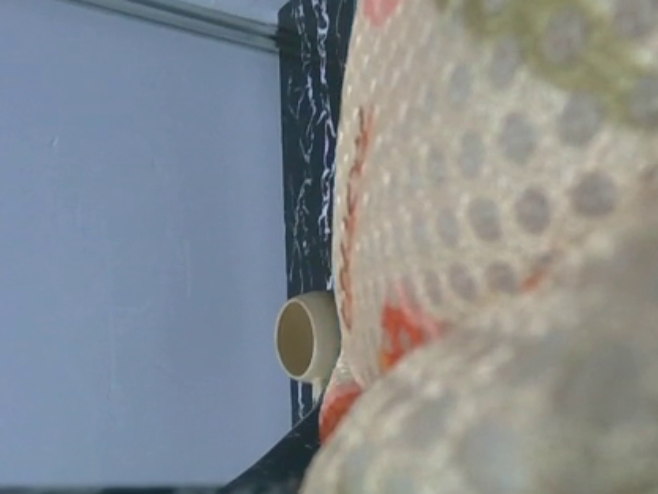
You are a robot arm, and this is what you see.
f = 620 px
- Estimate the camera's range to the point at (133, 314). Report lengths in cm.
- 80 cm
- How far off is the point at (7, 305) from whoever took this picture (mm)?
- 730 mm
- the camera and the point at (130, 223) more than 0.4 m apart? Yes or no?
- yes
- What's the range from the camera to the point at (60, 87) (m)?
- 0.80 m
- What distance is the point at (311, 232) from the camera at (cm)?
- 80 cm
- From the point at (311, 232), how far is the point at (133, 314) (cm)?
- 25 cm
